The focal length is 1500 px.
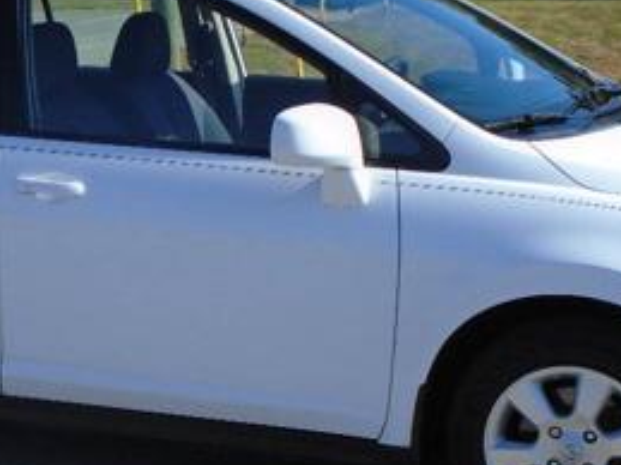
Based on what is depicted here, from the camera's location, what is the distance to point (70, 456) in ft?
17.1

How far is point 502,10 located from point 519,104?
1096 inches

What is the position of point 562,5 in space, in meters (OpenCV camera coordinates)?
(5.20, -4.69, 31.47)

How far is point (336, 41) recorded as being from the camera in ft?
14.4

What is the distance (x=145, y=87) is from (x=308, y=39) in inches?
23.5

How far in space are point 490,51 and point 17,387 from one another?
6.24 ft

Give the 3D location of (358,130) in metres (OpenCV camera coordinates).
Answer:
(0.13, -0.29, 4.24)

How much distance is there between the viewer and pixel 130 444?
209 inches

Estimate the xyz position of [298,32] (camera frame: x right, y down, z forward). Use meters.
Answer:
(-0.04, -0.59, 4.42)

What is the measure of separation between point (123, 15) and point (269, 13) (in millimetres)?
686

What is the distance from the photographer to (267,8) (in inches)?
176

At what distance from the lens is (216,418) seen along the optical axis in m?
4.47

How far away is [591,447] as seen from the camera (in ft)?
13.5

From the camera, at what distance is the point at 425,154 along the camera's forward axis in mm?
4218

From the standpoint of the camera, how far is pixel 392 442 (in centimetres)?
429

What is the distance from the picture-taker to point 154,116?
15.1 feet
